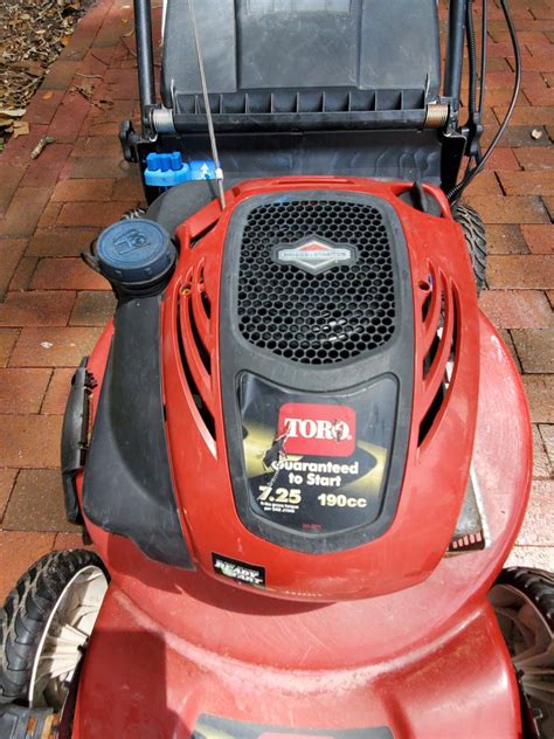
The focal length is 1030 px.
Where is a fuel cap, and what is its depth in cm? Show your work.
Position in the image: (134, 251)
Opposite edges: (96, 253), (174, 249)
Size in the image = sqrt((174 - 96)^2 + (253 - 249)^2) = 78 px
Physical size ≈ 6.8 cm
Depth = focal length * physical size / size in the image = 1030 * 6.8 / 78 = 89.8 cm
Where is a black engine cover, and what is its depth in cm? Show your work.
Position in the image: (318, 366)
Opposite edges: (314, 191), (314, 552)
Size in the image = 552 - 191 = 361 px
Physical size ≈ 28.8 cm
Depth = focal length * physical size / size in the image = 1030 * 28.8 / 361 = 82.2 cm
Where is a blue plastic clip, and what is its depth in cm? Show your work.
Position in the image: (175, 170)
Opposite edges: (145, 170), (214, 170)
Size in the image = 214 - 145 = 69 px
Physical size ≈ 7.6 cm
Depth = focal length * physical size / size in the image = 1030 * 7.6 / 69 = 113.4 cm
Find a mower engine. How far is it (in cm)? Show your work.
Position in the image: (307, 385)
Opposite edges: (297, 599), (318, 181)
Size in the image = sqrt((318 - 297)^2 + (599 - 181)^2) = 419 px
Physical size ≈ 33.8 cm
Depth = focal length * physical size / size in the image = 1030 * 33.8 / 419 = 83.1 cm
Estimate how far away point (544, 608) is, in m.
0.966
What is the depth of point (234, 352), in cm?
83.1
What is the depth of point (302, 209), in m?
0.924
